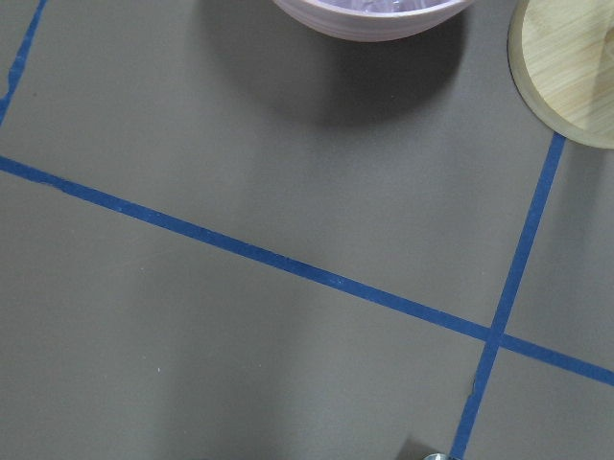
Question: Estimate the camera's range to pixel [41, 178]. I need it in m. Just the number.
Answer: 0.326

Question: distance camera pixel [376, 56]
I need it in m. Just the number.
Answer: 0.335

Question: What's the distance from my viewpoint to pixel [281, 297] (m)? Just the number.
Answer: 0.321

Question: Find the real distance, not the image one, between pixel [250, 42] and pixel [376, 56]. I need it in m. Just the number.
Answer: 0.095

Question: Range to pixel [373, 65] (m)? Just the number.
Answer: 0.334

